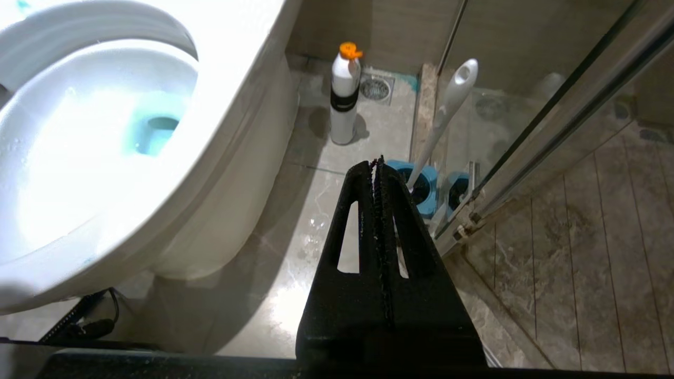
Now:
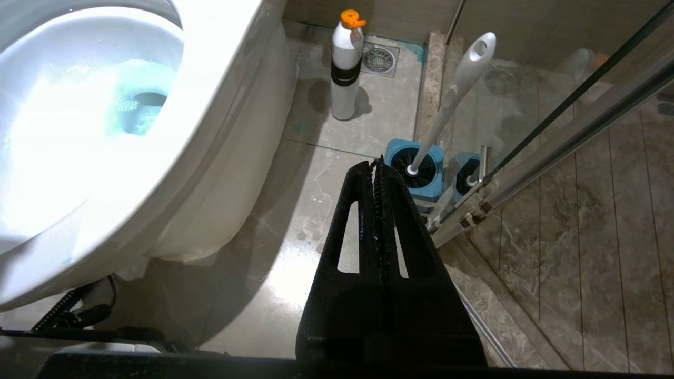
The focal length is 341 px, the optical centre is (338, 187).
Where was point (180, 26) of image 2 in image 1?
[196, 57]
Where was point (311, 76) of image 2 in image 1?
[311, 104]
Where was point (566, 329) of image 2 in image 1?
[563, 346]
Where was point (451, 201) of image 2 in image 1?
[444, 217]
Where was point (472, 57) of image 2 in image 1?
[457, 80]
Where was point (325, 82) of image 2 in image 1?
[325, 110]
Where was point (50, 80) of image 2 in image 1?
[72, 104]
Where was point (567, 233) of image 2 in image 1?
[559, 251]
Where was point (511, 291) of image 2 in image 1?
[507, 308]
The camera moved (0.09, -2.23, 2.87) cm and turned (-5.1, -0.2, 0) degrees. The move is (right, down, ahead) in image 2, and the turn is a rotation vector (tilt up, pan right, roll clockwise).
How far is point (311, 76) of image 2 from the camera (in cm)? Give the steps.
Match in image 1: (311, 104)
Lens distortion: small
With the camera's turn undone = (311, 104) rotated by (5.1, 0.2, 0) degrees = (312, 71)
Parallax in y = 71 − 76 = -5 px, too small to triangulate
Depth by eye ≈ 84.7 cm
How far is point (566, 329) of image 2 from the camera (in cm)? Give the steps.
Match in image 1: (563, 346)
Lens distortion: small
With the camera's turn undone = (563, 346) rotated by (5.1, 0.2, 0) degrees = (557, 311)
Parallax in y = 311 − 329 = -18 px
Pixels from centre = 311 − 187 = 124 px
Depth = (focal length × move down − pixels from centre × move ahead) ÷ parallax = (341 × (-2.23) − 124 × 2.87) ÷ (-18) = (-760.43 − 355.88) ÷ (-18) = -1116.31 ÷ (-18) = 62.0 cm
